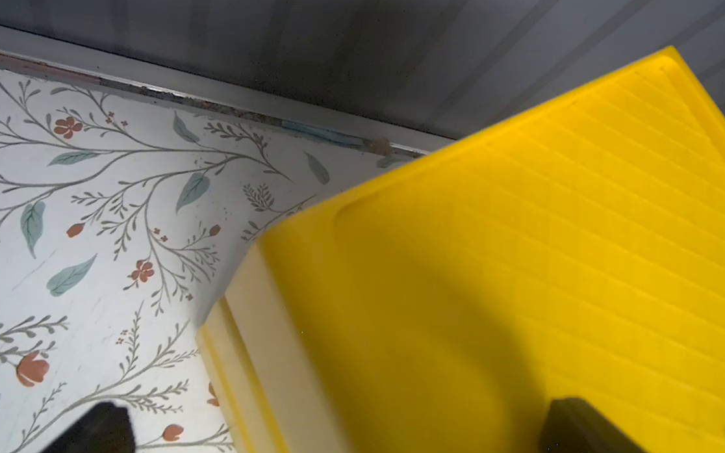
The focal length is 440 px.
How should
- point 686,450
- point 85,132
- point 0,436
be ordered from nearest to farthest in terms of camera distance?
point 686,450, point 0,436, point 85,132

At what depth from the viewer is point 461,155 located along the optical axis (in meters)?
0.117

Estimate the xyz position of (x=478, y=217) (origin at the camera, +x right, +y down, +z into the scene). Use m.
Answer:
(0.029, -0.003, 0.114)

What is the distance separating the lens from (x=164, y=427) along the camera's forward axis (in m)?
0.264

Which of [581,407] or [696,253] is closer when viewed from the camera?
[581,407]

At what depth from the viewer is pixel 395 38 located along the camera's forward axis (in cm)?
32.4

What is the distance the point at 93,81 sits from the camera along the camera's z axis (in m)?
0.306

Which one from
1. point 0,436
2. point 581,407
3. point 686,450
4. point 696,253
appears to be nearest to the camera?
point 581,407

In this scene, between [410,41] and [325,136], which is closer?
[410,41]

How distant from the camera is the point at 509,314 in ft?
0.360

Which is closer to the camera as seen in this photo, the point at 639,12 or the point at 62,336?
the point at 62,336

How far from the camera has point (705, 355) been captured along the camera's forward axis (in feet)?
0.444

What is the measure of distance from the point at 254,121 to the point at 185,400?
0.196 metres

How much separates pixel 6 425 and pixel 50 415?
0.020m

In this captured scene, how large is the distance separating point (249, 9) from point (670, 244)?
27.8cm

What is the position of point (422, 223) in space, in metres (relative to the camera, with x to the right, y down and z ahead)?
(0.014, -0.001, 0.106)

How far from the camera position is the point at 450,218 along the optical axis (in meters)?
0.110

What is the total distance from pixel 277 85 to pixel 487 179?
0.297m

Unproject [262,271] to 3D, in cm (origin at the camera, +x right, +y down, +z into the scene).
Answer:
(-2.2, 0.9, 9.3)

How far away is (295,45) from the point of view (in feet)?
1.082

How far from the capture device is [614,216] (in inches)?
5.36

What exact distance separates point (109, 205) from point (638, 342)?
29.2 cm

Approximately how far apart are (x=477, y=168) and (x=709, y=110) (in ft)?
0.383
